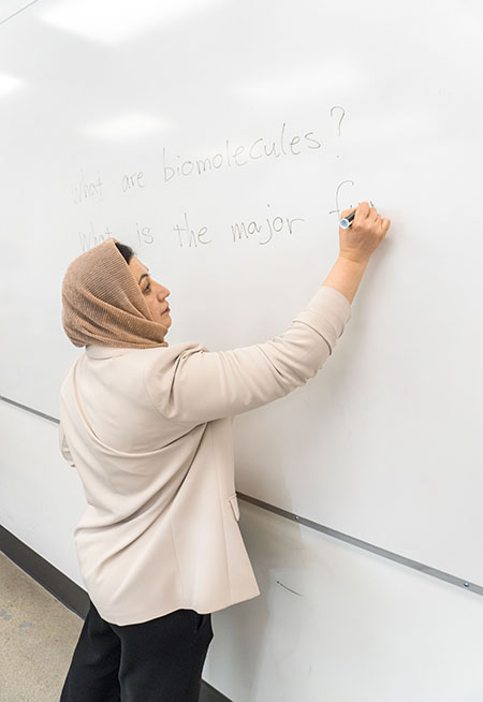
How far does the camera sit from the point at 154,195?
53.7 inches

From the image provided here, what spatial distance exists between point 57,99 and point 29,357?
2.84ft

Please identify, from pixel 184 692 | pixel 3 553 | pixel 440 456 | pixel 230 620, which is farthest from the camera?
pixel 3 553

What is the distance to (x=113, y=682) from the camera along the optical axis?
1445 millimetres

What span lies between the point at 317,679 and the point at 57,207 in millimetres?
1421

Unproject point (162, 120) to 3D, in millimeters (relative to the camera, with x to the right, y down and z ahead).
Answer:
(-181, -528, 1302)

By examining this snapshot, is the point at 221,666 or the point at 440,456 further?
the point at 221,666

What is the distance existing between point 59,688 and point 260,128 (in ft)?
5.71

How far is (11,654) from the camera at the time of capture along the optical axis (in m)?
1.94

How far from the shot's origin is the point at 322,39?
0.98 meters

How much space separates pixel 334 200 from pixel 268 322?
29 cm

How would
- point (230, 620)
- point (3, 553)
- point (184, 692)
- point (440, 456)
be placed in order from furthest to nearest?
point (3, 553) > point (230, 620) > point (184, 692) > point (440, 456)

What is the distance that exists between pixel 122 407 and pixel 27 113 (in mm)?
1158

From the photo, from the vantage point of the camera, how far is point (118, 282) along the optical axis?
1019mm

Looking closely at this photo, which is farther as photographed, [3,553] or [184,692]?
[3,553]

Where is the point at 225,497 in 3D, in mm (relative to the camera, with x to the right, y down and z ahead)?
(-31, 294, 1141)

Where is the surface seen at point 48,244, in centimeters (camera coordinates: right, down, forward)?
(-59, -33, 175)

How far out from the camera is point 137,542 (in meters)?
1.15

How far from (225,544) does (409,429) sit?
0.43 metres

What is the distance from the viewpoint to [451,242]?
35.0 inches

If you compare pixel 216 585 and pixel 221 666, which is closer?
pixel 216 585

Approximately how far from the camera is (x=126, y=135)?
142cm

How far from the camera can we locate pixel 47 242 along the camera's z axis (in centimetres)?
175
